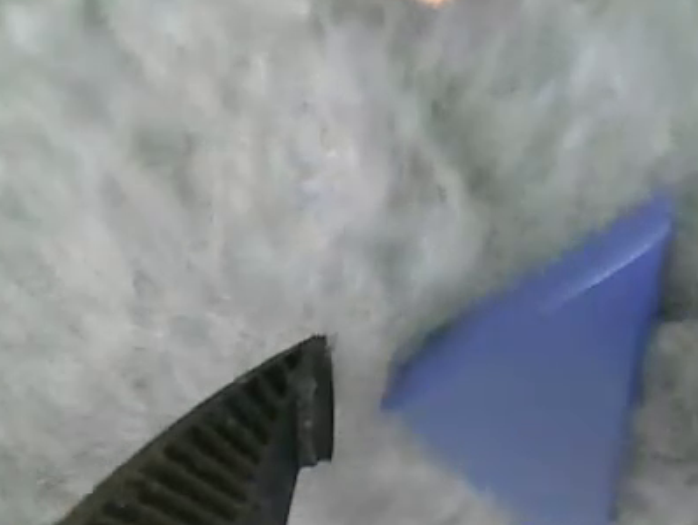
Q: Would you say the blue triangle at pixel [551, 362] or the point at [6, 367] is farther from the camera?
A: The point at [6, 367]
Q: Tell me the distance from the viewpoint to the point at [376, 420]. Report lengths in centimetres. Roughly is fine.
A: Approx. 13 cm
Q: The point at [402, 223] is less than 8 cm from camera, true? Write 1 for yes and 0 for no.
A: 0
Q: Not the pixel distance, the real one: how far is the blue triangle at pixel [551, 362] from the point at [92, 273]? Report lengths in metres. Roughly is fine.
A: Approx. 0.07 m
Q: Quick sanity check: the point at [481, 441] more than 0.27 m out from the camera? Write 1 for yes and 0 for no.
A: 0
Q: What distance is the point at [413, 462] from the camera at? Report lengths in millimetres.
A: Approx. 137 mm
